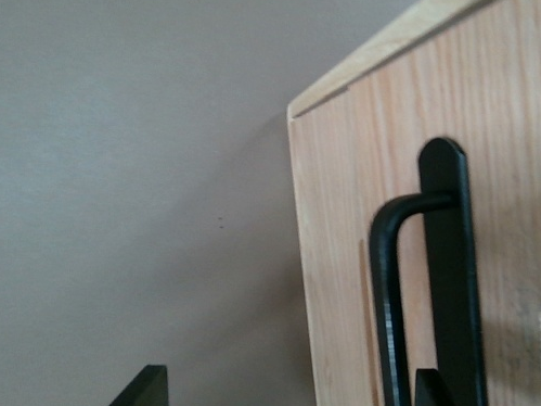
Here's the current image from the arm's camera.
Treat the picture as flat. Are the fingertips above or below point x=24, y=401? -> The fingertips appear above point x=24, y=401 in the picture.
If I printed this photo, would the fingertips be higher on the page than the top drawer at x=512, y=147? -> No.
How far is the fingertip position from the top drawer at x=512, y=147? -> 4.3 inches, roughly.
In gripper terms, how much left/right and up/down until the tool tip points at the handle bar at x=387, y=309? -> Correction is 1.4 inches to the right and 0.9 inches up.
